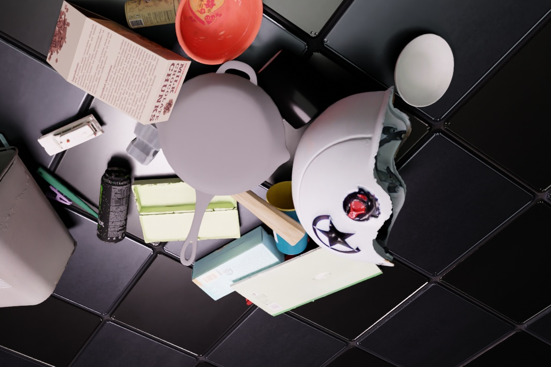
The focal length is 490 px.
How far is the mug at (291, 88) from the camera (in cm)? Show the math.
Edge pixels: (270, 58), (318, 114)
Actual size ≈ 11.2 cm
Size in the image = sqrt((318 - 270)^2 + (114 - 58)^2) = 74 px
Distance from the camera = focal length * actual size / size in the image = 490 * 11.2 / 74 = 74.2 cm
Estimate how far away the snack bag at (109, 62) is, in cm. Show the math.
Edge pixels: (53, 34), (176, 99)
Actual size ≈ 20.0 cm
Size in the image = sqrt((176 - 53)^2 + (99 - 34)^2) = 139 px
Distance from the camera = focal length * actual size / size in the image = 490 * 20.0 / 139 = 70.5 cm
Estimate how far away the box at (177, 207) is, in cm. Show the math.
Edge pixels: (137, 211), (237, 205)
Actual size ≈ 18.4 cm
Size in the image = sqrt((237 - 137)^2 + (211 - 205)^2) = 100 px
Distance from the camera = focal length * actual size / size in the image = 490 * 18.4 / 100 = 90.2 cm
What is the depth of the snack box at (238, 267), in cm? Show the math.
Edge pixels: (197, 286), (274, 241)
Actual size ≈ 17.3 cm
Size in the image = sqrt((274 - 197)^2 + (286 - 241)^2) = 89 px
Distance from the camera = focal length * actual size / size in the image = 490 * 17.3 / 89 = 95.2 cm
